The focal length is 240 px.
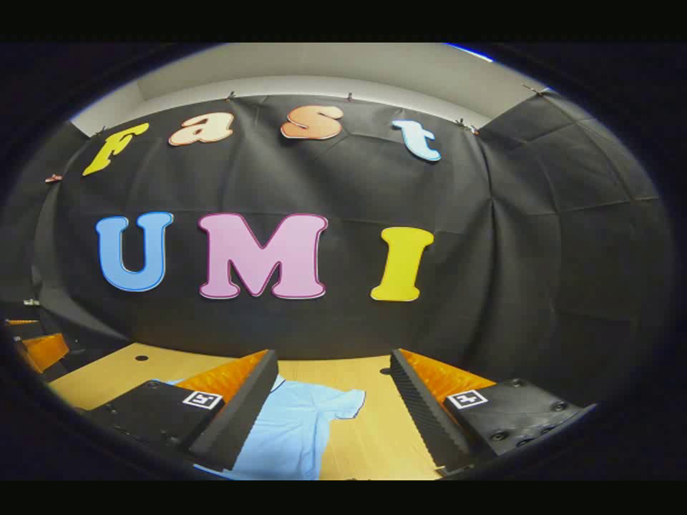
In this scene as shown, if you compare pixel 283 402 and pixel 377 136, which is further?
pixel 377 136

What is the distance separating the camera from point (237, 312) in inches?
24.00

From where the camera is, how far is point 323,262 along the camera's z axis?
0.652 m

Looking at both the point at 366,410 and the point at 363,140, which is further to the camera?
the point at 363,140

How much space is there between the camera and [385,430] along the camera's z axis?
1.197ft

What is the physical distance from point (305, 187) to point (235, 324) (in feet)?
1.680

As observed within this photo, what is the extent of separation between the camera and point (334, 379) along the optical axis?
0.626 m

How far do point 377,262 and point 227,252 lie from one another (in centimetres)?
44.6

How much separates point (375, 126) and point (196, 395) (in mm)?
857

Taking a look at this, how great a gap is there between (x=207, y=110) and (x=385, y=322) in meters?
1.088

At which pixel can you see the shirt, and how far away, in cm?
[297, 428], 36.0 cm

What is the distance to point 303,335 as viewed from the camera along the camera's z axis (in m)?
0.671

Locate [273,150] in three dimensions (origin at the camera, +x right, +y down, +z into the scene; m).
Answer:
(-0.210, -0.372, 0.602)

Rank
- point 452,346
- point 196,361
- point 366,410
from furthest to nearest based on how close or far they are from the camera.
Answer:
point 452,346 → point 196,361 → point 366,410

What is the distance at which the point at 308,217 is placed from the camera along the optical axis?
62.8cm

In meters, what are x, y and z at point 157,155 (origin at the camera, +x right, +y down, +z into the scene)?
(-0.641, -0.415, 0.520)

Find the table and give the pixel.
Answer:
[368,436]

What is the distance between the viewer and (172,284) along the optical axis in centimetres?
54.7

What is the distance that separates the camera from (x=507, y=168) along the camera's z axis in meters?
0.705
